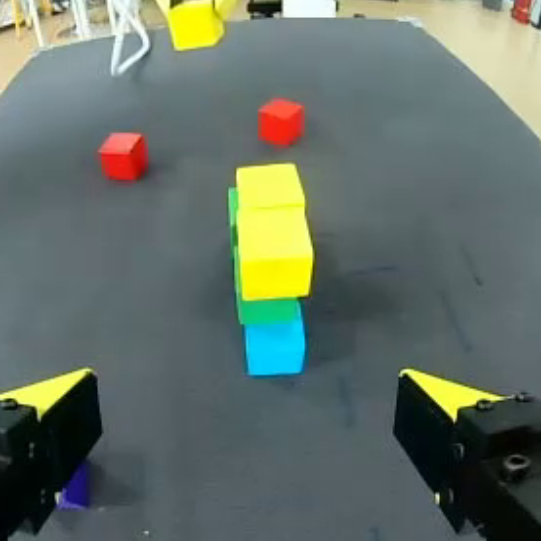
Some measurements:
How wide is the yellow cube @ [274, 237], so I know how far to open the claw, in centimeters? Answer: ~3.0cm.
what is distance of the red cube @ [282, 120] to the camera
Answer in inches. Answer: ~13.9in.
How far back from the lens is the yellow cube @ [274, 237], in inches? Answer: ~6.9in.
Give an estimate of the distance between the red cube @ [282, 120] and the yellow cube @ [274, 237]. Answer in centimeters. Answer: ~20.6cm.
